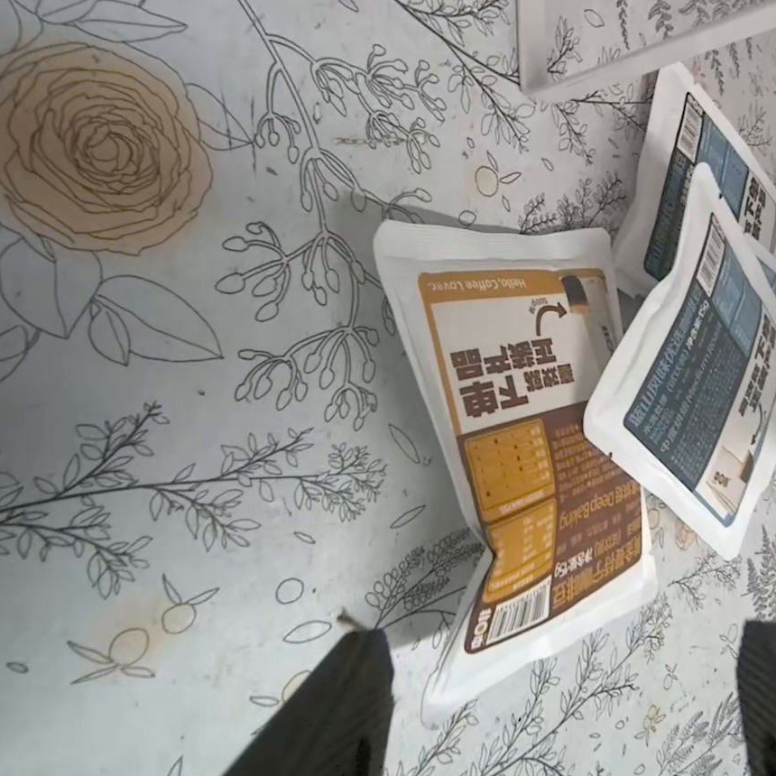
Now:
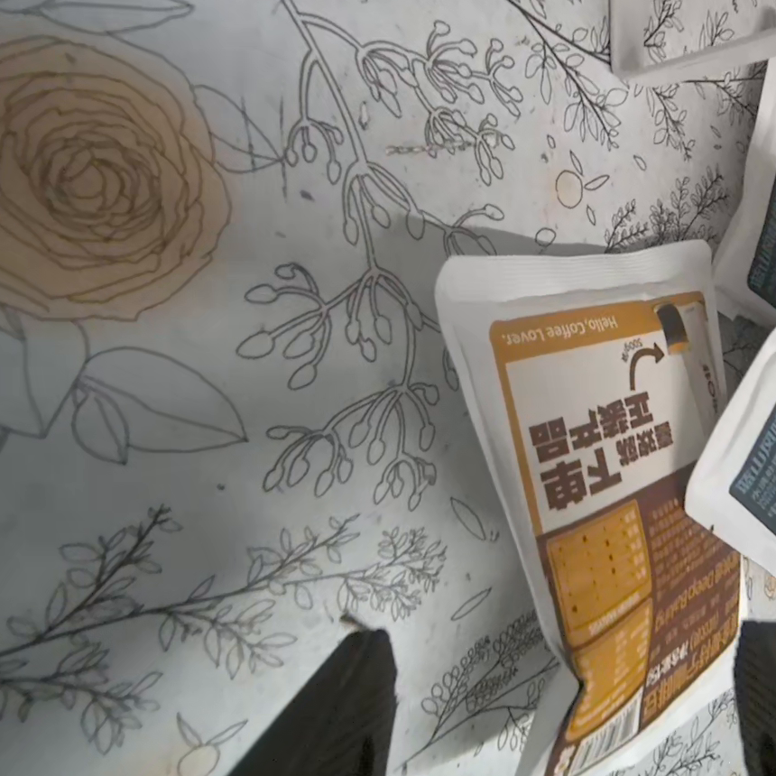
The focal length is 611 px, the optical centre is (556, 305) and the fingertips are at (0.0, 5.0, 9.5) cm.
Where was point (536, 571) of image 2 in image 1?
[457, 465]
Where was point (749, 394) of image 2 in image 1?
[636, 344]
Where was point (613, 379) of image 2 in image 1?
[521, 325]
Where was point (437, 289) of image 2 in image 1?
[375, 246]
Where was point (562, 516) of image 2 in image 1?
[477, 422]
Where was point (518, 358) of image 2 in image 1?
[441, 301]
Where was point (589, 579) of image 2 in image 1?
[500, 472]
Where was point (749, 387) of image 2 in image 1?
[635, 337]
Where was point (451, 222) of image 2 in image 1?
[388, 200]
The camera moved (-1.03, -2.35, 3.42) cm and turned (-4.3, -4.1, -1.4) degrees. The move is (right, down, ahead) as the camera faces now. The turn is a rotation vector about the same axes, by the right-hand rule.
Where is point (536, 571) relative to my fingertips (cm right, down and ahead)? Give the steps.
Same point in image 1: (457, 465)
Lens distortion: small
Without the rotation = (457, 465) rotated by (4.3, 4.1, 1.4) degrees = (499, 414)
Parallax in y = 414 - 571 = -157 px
Pixels from centre = 414 - 305 = 109 px
Depth = (focal length * move down - pixels from centre * move ahead) / parallax = (611 * (-2.35) - 109 * 3.42) / (-157) = (-1435.85 - 372.78) / (-157) = -1808.63 / (-157) = 11.5 cm
Right of the camera ≈ -0.4 cm
Down from the camera ≈ 4.7 cm
Offset = (right, down, depth) - fingertips = (-0.4, 4.7, 11.5) - (0.0, 5.0, 9.5) = (-0.4, -0.3, 2.0) cm
Would the fingertips close on that exact spot? no
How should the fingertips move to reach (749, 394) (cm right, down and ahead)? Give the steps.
Same point in image 1: (636, 344)
Lens distortion: small
Without the rotation = (636, 344) rotated by (4.3, 4.1, 1.4) degrees = (680, 301)
Parallax in y = 301 - 394 = -93 px
Pixels from centre = 301 - 305 = -4 px
Depth = (focal length * move down - pixels from centre * move ahead) / parallax = (611 * (-2.35) - (-4) * 3.42) / (-93) = (-1435.85 - (-13.68)) / (-93) = -1422.17 / (-93) = 15.3 cm
Right of the camera = (x - centre x) * depth / focal length = (749 - 556) * 15.3 / 611 = 4.8 cm
Down from the camera = (y - centre y) * depth / focal length = (394 - 305) * 15.3 / 611 = 2.2 cm
Offset = (right, down, depth) - fingertips = (4.8, 2.2, 15.3) - (0.0, 5.0, 9.5) = (4.8, -2.8, 5.8) cm
Would the fingertips close on that exact spot? no
